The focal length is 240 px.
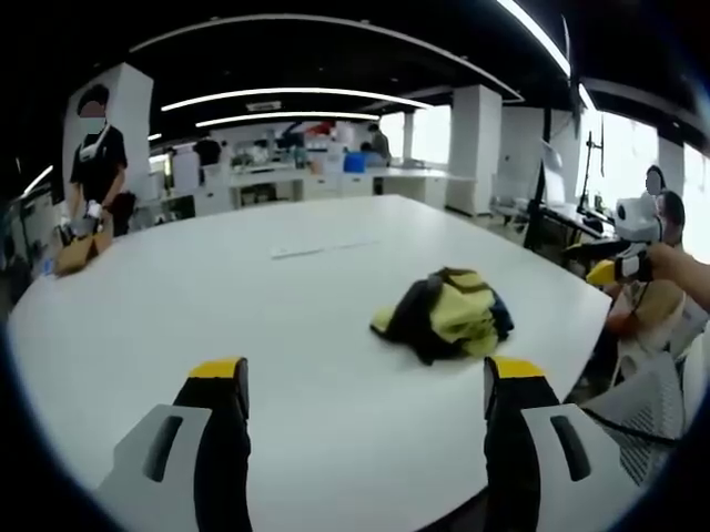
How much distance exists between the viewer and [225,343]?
28.7cm

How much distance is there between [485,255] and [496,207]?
308.8 centimetres

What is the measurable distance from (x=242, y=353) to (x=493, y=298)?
356 millimetres

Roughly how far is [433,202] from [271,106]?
5104 millimetres

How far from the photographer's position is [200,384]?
0.224ft

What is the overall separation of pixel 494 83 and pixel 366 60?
245.4 cm

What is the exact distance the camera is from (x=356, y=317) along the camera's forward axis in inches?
14.32

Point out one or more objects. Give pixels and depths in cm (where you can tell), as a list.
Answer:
- faint pale strip [322,248]: 60.2 cm
- person [98,166]
- garment [444,315]: 28.8 cm
- white table [222,299]: 37.9 cm

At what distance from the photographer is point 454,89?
12.007 feet

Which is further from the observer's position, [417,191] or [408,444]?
[417,191]

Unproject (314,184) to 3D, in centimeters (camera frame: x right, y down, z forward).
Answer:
(-52.6, -80.5, 232.6)

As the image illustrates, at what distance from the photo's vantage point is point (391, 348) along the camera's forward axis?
30.4cm

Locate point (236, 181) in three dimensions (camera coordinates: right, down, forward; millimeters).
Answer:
(-1391, -875, 2181)

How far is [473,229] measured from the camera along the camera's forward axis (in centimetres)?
80.9

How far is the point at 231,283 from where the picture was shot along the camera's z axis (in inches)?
17.00

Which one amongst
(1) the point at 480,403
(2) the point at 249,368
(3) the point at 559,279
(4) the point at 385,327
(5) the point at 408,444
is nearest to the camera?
(5) the point at 408,444

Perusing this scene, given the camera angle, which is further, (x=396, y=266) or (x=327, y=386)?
(x=396, y=266)

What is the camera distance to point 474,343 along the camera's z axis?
28.0cm
